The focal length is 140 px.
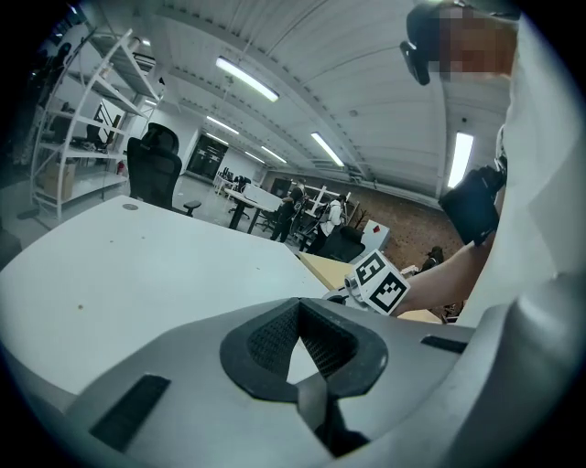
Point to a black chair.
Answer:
(153, 169)

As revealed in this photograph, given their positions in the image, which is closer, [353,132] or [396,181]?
[353,132]

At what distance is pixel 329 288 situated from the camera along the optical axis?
1.894ft

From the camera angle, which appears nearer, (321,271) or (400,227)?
(321,271)

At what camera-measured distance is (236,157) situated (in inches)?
195.42

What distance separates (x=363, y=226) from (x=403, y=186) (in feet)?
5.18

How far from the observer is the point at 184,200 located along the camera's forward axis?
280.9 cm

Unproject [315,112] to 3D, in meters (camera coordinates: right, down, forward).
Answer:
(0.327, -2.136, 2.025)

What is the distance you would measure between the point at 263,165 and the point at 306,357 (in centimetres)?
620.6

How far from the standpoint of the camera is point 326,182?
16.363 feet

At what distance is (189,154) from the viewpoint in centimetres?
456.8

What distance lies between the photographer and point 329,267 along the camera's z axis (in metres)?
0.81

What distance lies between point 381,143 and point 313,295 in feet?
10.10

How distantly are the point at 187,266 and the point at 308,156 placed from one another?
486.3 centimetres

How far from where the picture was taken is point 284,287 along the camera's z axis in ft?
1.28

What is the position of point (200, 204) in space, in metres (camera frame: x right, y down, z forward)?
(-0.899, -0.254, 1.120)

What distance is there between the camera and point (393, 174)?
291.7cm

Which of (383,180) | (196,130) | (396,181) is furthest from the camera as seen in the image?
(196,130)
